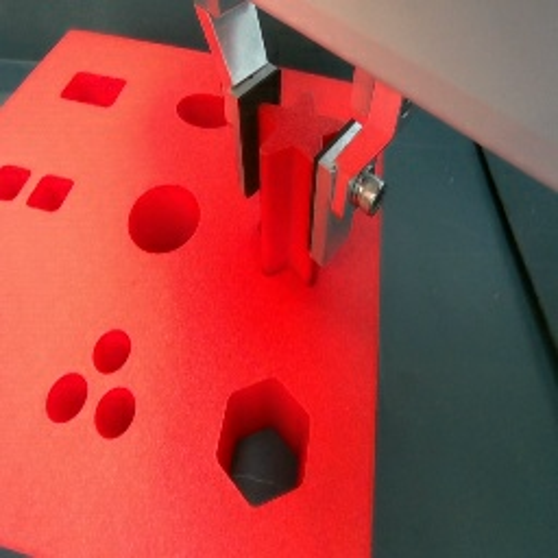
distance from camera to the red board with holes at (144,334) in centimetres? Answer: Roughly 14.2 centimetres
